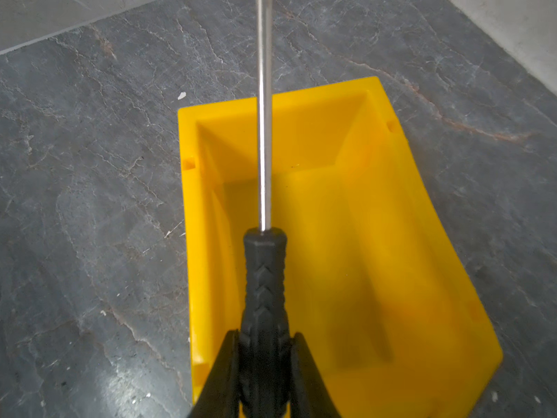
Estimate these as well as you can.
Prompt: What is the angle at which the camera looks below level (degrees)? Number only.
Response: 71

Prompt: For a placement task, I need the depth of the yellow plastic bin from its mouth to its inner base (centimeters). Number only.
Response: 7.7

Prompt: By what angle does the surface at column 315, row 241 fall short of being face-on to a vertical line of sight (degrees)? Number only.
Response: 1

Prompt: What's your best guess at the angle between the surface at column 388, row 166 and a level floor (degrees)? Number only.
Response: 88

